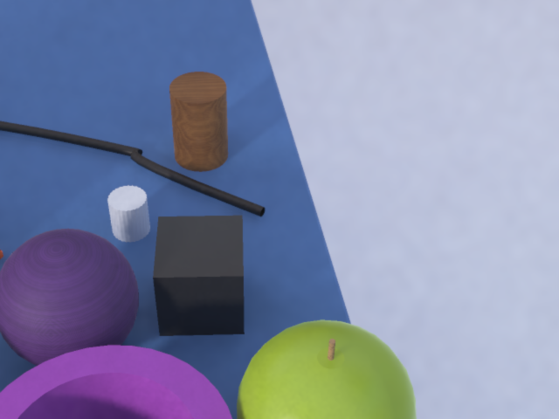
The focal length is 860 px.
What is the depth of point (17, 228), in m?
0.489
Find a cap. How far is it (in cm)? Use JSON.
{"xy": [128, 213], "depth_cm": 46.8}
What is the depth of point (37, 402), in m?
0.347
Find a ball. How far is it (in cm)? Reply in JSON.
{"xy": [65, 295], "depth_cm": 37.3}
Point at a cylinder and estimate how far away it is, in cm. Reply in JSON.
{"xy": [199, 120], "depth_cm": 50.4}
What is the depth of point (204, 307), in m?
0.420
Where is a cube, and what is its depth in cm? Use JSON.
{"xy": [199, 275], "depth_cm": 40.6}
